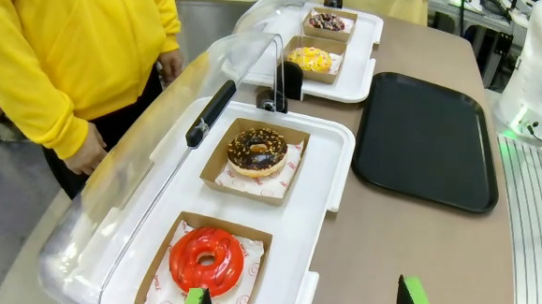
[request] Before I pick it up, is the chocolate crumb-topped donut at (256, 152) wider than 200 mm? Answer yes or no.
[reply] No.
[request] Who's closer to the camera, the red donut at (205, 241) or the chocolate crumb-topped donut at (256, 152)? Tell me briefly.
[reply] The red donut is closer to the camera.
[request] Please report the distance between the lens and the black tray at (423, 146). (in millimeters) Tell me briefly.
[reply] Roughly 579 mm from the viewpoint.
